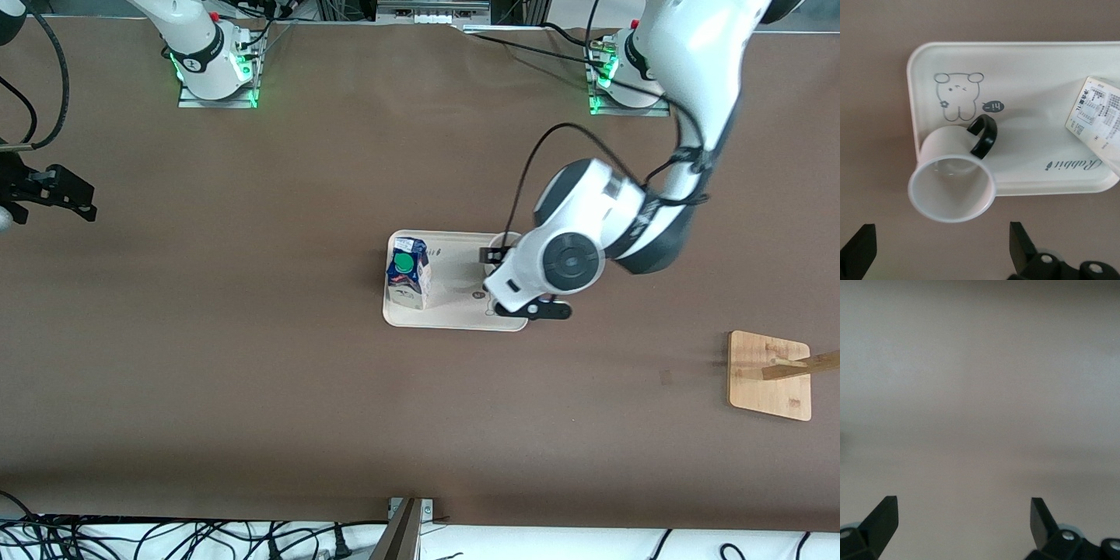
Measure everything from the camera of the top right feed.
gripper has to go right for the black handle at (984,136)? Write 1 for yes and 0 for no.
1
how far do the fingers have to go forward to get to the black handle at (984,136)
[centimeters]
Only counting the approach direction, the black handle at (984,136) is forward of the fingertip plane by 7.7 centimeters.
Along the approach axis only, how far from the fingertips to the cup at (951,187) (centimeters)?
In the gripper's forward direction, the gap from the tips to the cup at (951,187) measures 15.4 centimeters.
